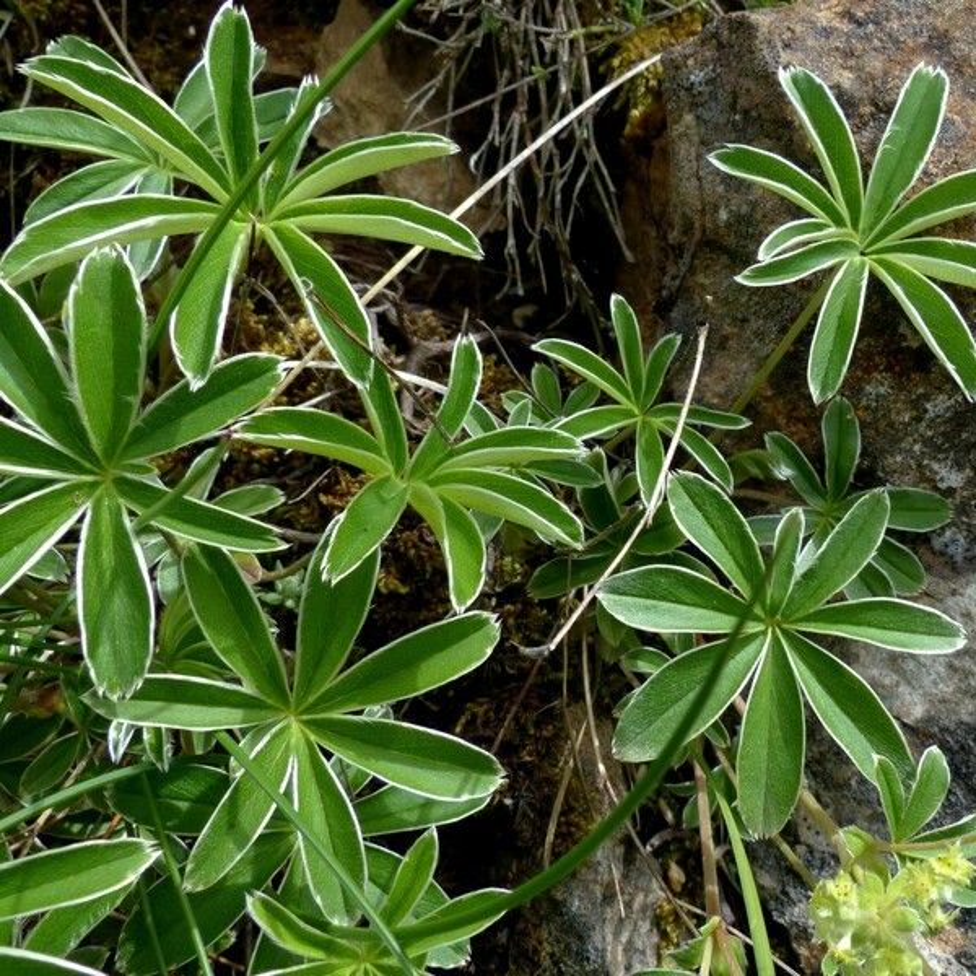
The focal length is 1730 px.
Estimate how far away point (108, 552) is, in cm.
21.2
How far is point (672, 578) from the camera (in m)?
0.238
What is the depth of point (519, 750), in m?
0.281
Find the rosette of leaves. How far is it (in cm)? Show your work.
Location: (314, 723)
Edges: (181, 573), (441, 820)
Size in the image = sqrt((441 - 181)**2 + (820 - 573)**2) = 359 px
Real size ~ 4.6 cm
Distance = focal length * real size / size in the image = 1730 * 4.6 / 359 = 22.2 cm
